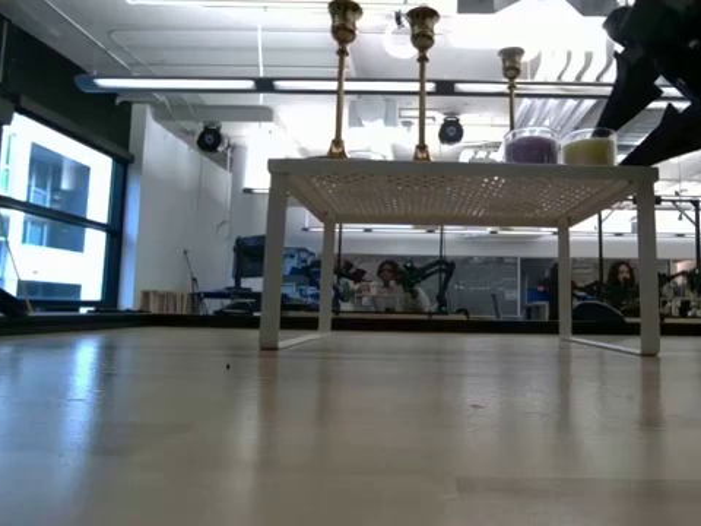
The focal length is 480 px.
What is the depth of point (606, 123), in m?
0.438
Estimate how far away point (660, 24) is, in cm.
32.6
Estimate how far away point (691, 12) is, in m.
0.316
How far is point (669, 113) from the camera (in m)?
0.367
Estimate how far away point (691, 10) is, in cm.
31.7
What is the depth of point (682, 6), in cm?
32.8
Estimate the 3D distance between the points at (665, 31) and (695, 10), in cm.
2.0
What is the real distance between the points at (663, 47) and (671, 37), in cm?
1.6
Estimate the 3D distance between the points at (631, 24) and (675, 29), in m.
0.041
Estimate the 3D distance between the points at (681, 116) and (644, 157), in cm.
5.1
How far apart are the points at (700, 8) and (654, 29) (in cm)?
2.8
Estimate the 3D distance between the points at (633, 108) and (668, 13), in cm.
12.3
